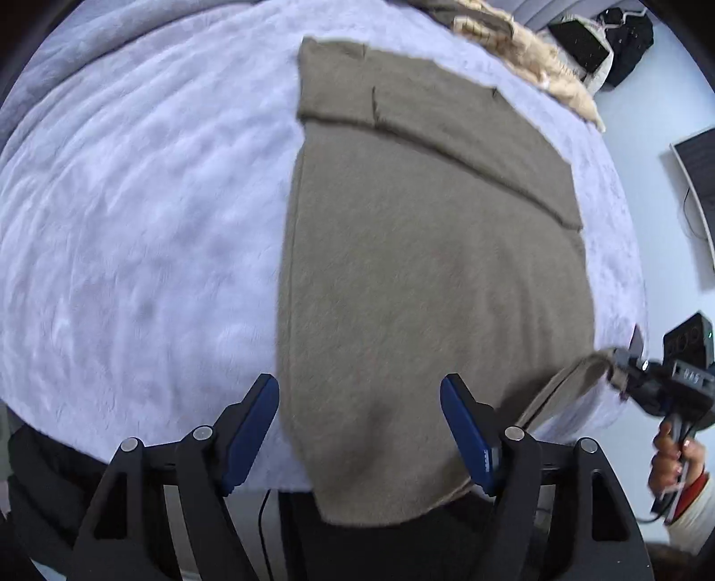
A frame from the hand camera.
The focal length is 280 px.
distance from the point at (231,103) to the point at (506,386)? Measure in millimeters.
Close to 391 mm.
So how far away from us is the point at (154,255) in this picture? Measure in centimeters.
Close to 16.2 cm.
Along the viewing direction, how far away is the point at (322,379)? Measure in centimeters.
I'd say 18.8 cm.
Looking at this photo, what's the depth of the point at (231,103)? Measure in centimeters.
Around 19.9 cm.
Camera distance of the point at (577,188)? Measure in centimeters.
It's about 38.9 cm away.
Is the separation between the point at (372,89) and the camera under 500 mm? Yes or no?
Yes.
